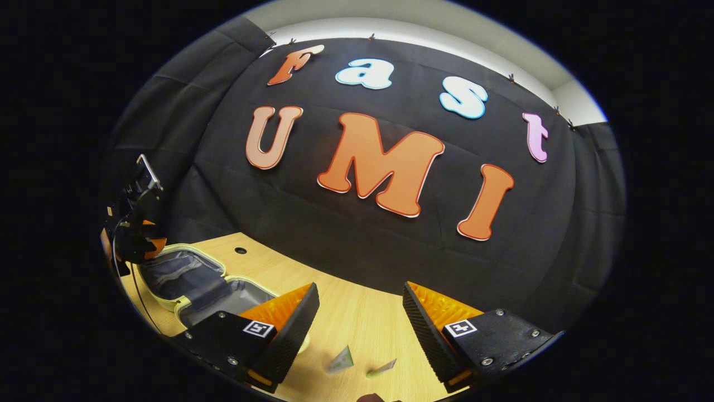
Please tell me the depth of the surface at (337, 105) as seen from the camera. Roughly is fine. Answer: Roughly 57 centimetres
Roughly how far is the surface at (281, 116) from the surface at (337, 105) in the actual scene? Roughly is fine. Answer: Roughly 24 centimetres
How much more distant from the viewpoint is the surface at (281, 116) than the surface at (401, 89)? Roughly is fine. Answer: Roughly 8 centimetres
I want to know how far the surface at (258, 297) is from the camera. Roughly is fine. Answer: Roughly 37 centimetres
What's the camera depth reading for the surface at (474, 135)? Roughly is fine. Answer: Roughly 49 centimetres
I want to know how far the surface at (243, 261) is from the camera. Roughly is fine. Answer: Roughly 55 centimetres
So how far away from us is the surface at (365, 70) in this picture? Roughly is fine. Answer: Roughly 54 centimetres
Tell me how far it is between the surface at (474, 135) and the surface at (258, 297). Roughly is fine. Answer: Roughly 89 centimetres
